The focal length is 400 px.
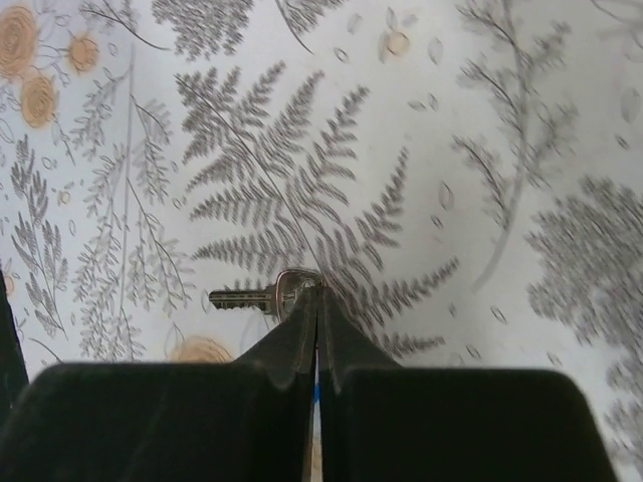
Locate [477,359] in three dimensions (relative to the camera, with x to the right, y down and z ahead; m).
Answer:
(0.053, 0.039, 0.134)

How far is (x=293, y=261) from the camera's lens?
0.16 metres

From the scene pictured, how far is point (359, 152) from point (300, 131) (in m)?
0.03

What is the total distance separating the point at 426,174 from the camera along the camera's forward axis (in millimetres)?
140

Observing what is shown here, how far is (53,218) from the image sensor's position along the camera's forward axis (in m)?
0.21

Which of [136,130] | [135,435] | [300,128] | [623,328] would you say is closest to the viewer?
[135,435]

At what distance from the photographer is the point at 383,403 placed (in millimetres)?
32

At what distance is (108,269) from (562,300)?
0.640 ft

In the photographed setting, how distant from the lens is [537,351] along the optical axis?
0.13m

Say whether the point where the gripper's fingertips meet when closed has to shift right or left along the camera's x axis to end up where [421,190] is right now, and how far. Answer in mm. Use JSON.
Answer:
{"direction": "right", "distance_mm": 37}

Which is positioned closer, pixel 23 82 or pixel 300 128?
pixel 300 128

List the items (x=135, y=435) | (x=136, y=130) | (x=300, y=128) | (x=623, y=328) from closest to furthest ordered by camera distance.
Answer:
1. (x=135, y=435)
2. (x=623, y=328)
3. (x=300, y=128)
4. (x=136, y=130)

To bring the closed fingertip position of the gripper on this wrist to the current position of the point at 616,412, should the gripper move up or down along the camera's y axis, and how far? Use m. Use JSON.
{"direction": "down", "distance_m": 0.032}

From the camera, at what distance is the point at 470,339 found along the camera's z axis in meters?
0.14

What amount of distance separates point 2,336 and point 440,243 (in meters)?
0.25

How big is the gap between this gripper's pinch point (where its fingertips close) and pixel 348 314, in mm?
14

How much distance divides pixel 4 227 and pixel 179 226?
12.4 centimetres

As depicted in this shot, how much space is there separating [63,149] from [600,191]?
9.40 inches

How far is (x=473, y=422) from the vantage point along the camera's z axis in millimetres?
31

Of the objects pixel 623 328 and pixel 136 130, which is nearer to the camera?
pixel 623 328

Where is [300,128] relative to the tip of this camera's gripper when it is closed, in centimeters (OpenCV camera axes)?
(-0.7, -6.6, 0.7)

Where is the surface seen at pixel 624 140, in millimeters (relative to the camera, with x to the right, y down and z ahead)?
(92, -32, 119)

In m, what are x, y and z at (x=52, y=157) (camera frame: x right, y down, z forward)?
(-0.143, -0.047, 0.207)

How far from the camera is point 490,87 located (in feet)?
0.43

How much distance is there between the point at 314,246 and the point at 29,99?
0.609 ft

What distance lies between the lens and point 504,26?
130 mm

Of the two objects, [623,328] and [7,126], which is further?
[7,126]
